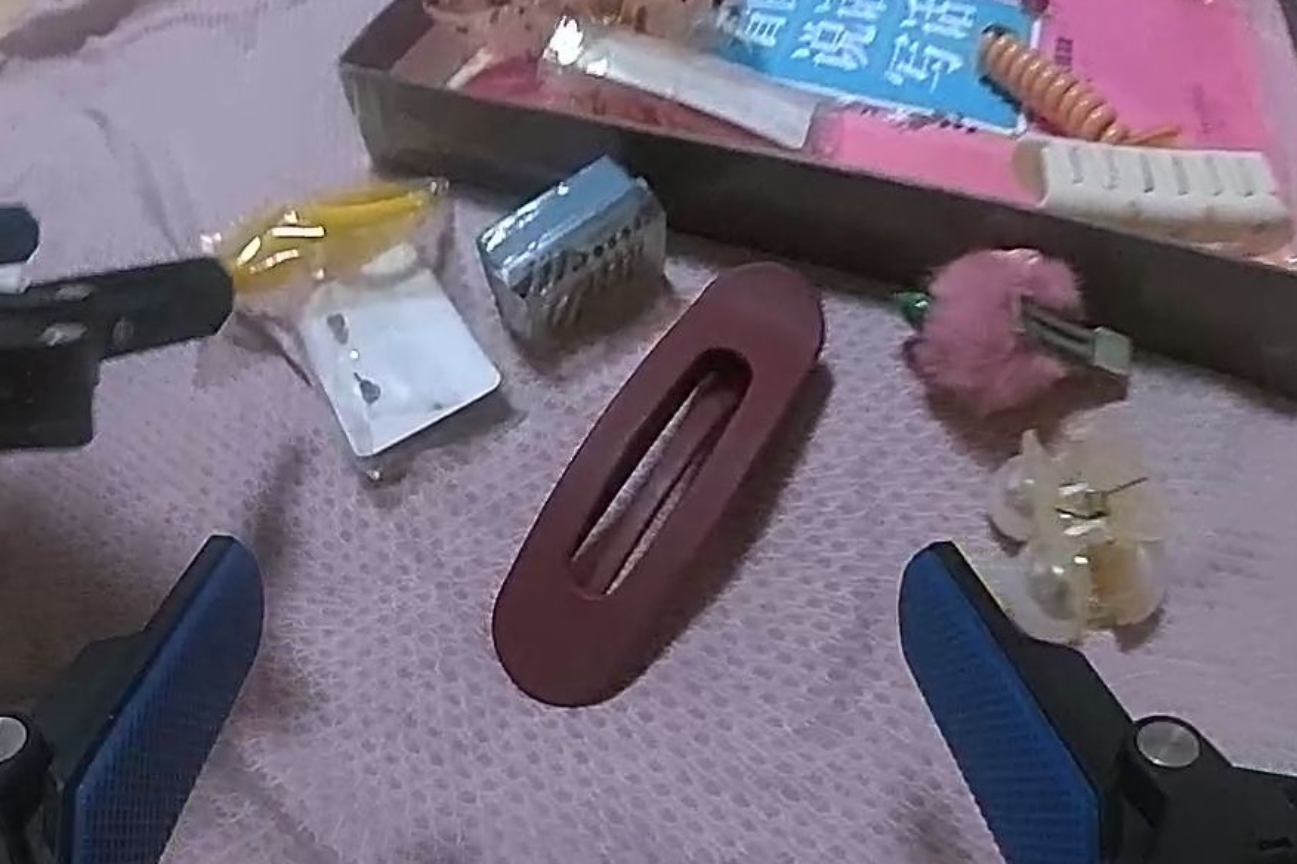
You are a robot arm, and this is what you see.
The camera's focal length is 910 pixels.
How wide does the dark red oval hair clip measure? About 3.2 cm
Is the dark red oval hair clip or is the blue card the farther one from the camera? The blue card
